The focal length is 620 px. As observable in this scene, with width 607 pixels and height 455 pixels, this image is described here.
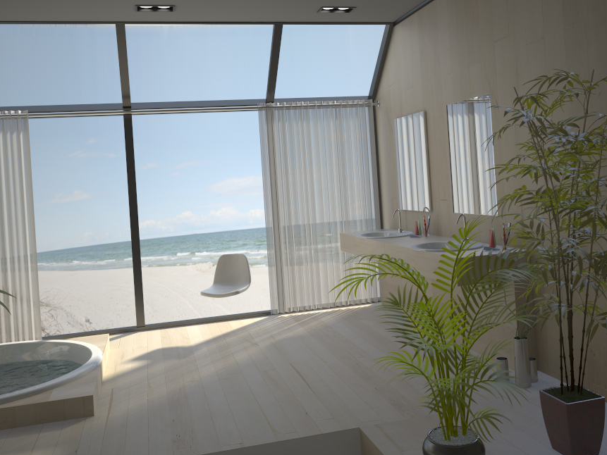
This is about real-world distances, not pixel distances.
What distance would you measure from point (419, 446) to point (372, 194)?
11.8 feet

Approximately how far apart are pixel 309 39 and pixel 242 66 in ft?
6.26

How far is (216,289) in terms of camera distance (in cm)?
569

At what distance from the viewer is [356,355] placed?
4.71 meters

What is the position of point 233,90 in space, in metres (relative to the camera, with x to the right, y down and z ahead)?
(-1.83, -3.58, 16.11)

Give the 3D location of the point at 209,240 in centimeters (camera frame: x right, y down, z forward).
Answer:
(-243, 33, 1630)

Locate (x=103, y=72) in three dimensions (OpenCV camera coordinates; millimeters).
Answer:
(-5007, -3866, 15408)

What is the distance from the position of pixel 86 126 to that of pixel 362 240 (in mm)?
11681

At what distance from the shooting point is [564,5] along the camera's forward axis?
3.44 metres

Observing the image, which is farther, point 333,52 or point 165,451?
point 333,52

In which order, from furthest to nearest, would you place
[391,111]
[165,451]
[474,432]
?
[391,111] → [165,451] → [474,432]

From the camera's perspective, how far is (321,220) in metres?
6.26

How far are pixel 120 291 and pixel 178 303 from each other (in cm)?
148

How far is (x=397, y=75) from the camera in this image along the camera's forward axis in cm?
579

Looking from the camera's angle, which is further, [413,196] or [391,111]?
[391,111]

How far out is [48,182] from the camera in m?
15.0

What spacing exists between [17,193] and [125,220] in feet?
34.1

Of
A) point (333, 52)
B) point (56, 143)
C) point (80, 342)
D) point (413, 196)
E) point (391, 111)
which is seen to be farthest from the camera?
point (333, 52)

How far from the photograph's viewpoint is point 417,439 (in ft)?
10.5

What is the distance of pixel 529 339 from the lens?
4.05 metres

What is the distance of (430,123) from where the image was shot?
5.23 meters

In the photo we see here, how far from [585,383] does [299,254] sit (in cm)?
312

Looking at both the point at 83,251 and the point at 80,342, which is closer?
the point at 80,342
